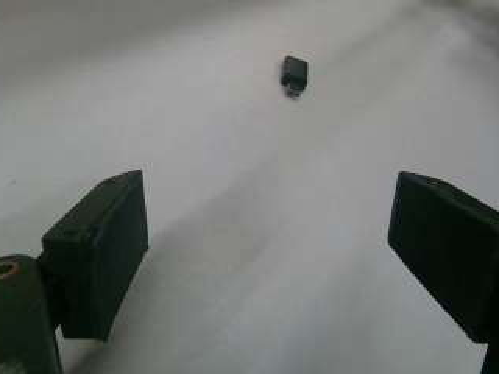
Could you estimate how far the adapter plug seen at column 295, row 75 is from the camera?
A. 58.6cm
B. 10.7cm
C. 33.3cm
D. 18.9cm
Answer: D
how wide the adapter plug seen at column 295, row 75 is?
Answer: 1.4cm.
